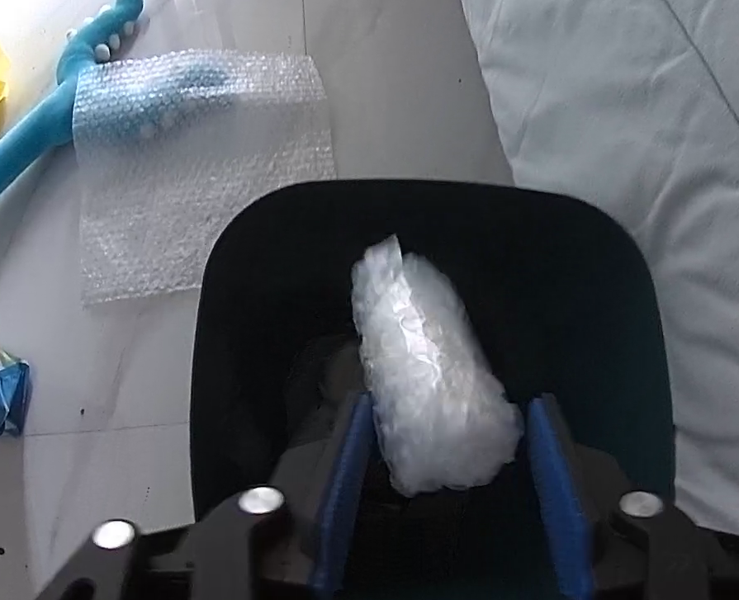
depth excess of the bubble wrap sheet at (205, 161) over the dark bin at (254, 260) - 30.4 centimetres.
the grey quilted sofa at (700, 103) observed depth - 17.2 centimetres.
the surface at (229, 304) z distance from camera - 21.9 centimetres.
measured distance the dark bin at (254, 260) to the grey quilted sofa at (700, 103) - 20.9 centimetres.
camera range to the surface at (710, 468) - 18.3 centimetres.
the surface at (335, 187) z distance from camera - 22.7 centimetres.
